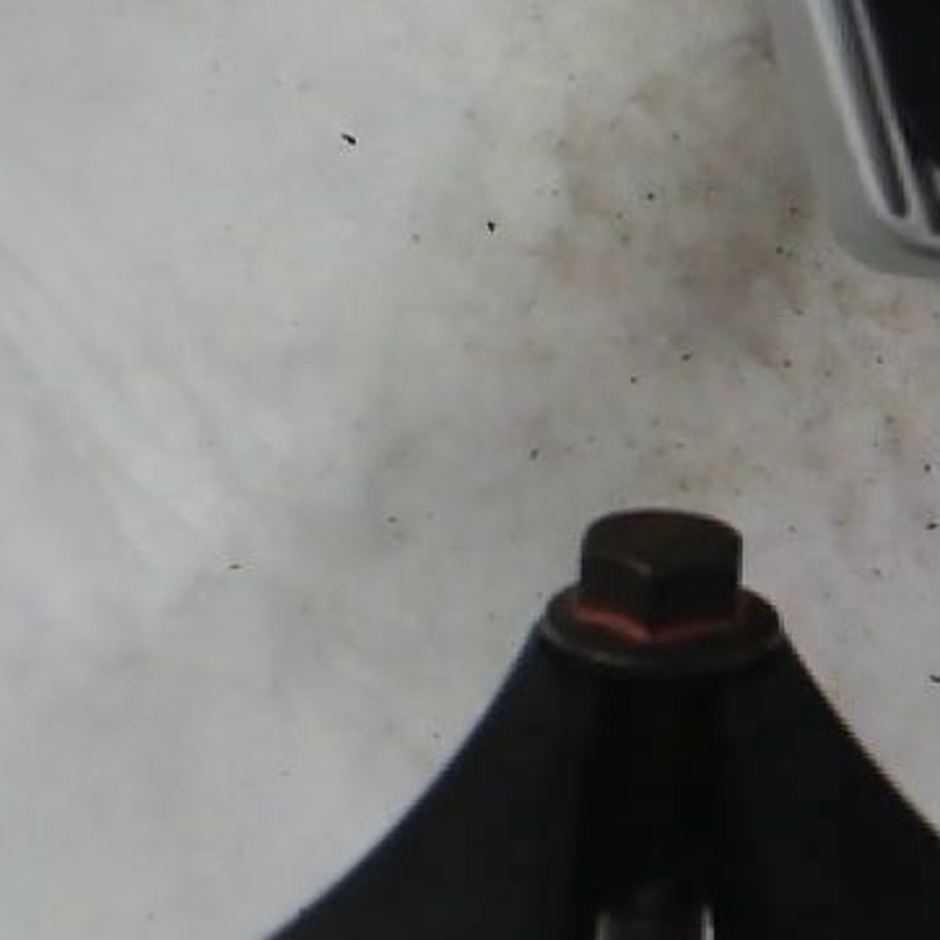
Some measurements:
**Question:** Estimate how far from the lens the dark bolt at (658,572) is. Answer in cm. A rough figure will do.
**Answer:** 10 centimetres

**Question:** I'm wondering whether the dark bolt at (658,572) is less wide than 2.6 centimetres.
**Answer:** yes

